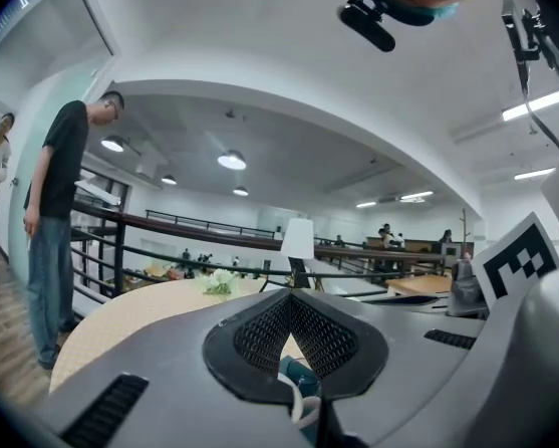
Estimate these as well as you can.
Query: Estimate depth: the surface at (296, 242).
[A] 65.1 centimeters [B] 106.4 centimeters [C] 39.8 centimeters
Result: A
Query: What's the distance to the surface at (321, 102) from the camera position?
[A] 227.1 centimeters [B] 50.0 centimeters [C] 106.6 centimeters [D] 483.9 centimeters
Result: C
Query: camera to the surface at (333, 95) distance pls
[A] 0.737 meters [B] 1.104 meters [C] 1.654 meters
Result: B
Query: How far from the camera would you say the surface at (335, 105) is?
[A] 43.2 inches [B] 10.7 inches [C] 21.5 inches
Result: A
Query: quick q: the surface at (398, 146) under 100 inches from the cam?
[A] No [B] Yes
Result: B
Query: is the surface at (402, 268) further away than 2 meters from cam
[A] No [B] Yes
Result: A
